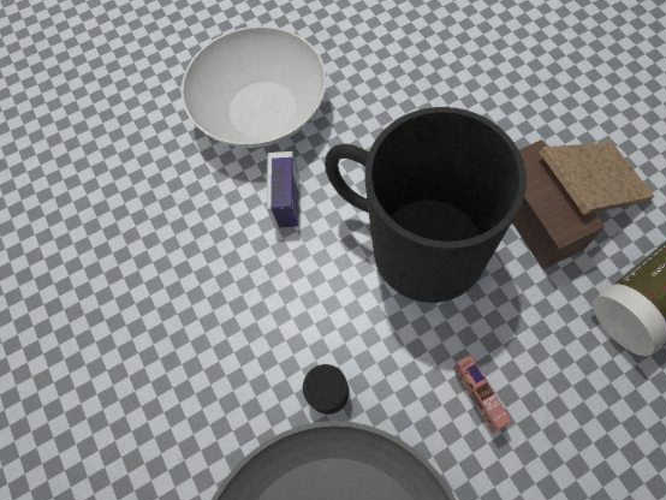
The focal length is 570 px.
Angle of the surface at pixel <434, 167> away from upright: 2 degrees
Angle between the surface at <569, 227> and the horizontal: 0 degrees
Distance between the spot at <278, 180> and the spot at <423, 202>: 12cm
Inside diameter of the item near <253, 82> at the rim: 12cm
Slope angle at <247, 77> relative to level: 41 degrees
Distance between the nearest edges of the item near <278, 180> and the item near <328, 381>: 12cm
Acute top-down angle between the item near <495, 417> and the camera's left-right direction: 63 degrees
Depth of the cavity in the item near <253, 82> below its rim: 4cm
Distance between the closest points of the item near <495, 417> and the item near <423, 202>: 5cm
